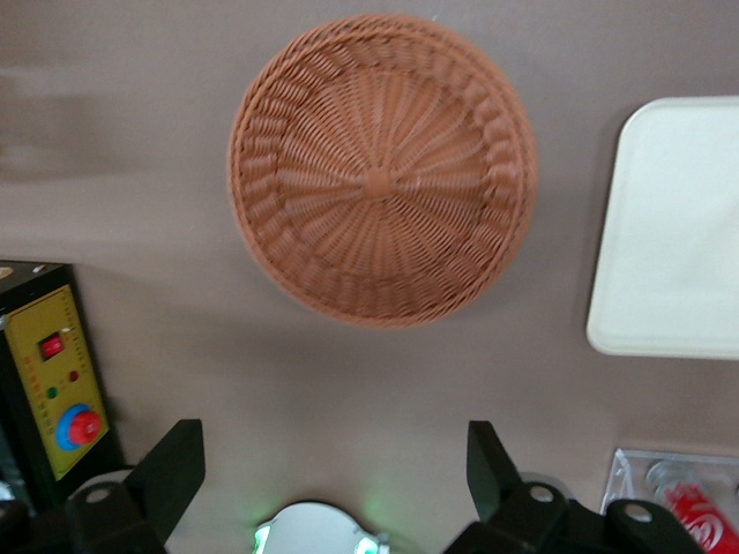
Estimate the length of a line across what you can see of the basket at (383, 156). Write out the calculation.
True size ≈ 28.5 cm
Opposite edges: (230, 171), (536, 171)
Size in pixels = 536 − 230 = 306 px
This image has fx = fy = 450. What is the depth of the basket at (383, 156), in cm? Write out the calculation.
Depth = focal length × true size / size in pixels = 450 × 28.5 / 306 = 41.9 cm
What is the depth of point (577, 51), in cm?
40.7
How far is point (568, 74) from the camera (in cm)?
41.5
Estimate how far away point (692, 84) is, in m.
0.405
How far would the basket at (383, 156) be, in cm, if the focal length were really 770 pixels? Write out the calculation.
Depth = focal length × true size / size in pixels = 770 × 28.5 / 306 = 71.7 cm
